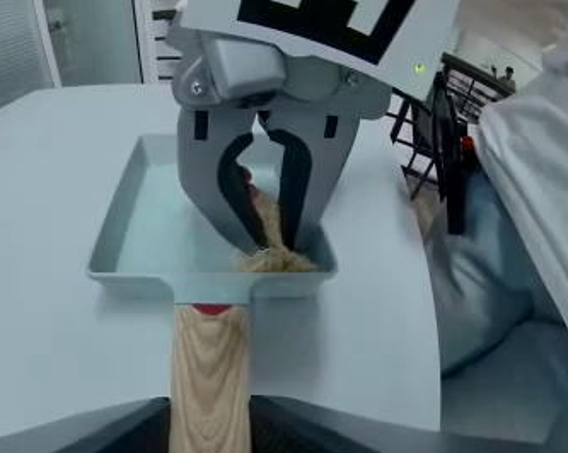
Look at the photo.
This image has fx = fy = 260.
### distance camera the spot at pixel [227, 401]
about 9 cm

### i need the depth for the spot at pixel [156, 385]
about 12 cm

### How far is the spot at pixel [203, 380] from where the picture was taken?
about 9 cm

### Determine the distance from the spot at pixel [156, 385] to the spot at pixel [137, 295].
about 6 cm

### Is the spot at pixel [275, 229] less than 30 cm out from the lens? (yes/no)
yes

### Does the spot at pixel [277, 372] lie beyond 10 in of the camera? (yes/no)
no

